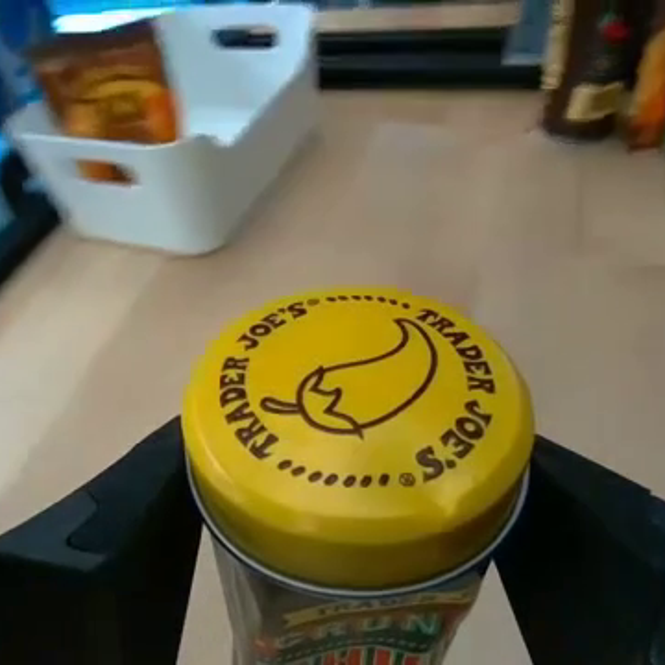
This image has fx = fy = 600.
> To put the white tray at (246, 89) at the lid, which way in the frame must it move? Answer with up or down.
Down.
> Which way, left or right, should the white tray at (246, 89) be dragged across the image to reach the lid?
Right.
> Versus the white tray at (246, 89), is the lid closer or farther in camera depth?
Closer.
